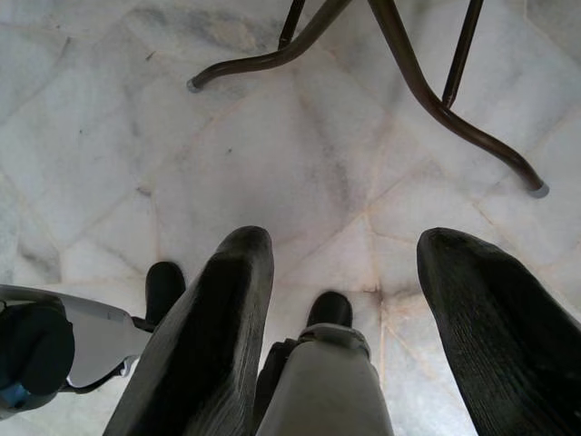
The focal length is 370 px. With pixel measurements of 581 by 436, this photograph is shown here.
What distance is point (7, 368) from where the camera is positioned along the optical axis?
27.8 centimetres

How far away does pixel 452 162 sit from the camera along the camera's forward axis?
0.613 meters

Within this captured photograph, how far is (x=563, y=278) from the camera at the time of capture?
0.569 m

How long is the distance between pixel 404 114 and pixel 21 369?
0.612 m

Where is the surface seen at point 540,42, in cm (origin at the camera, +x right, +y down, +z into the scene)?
(42.6, -29.6, 62.0)

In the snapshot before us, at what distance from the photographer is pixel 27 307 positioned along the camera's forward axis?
12.04 inches

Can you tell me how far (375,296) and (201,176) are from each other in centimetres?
37.4

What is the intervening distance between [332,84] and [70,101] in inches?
21.06

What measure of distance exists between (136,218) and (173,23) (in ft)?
1.310

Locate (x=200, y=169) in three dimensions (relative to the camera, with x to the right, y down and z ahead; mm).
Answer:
(-168, -85, 677)

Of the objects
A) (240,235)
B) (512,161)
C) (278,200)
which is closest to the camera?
(240,235)

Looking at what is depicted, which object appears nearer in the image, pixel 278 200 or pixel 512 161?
pixel 512 161

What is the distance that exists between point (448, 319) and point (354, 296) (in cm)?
54.3

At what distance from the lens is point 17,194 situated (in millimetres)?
735

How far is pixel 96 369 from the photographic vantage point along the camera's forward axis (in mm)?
391

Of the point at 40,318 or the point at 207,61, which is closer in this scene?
the point at 40,318

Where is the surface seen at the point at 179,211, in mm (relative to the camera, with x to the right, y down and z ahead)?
(-205, -8, 671)

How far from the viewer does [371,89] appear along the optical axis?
648 mm

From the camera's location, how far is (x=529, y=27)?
0.625 meters

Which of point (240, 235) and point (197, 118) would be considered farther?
point (197, 118)

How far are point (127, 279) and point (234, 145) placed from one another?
1.031ft

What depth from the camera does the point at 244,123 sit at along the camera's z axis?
0.676 meters

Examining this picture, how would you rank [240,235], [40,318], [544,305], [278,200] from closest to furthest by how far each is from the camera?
1. [544,305]
2. [240,235]
3. [40,318]
4. [278,200]
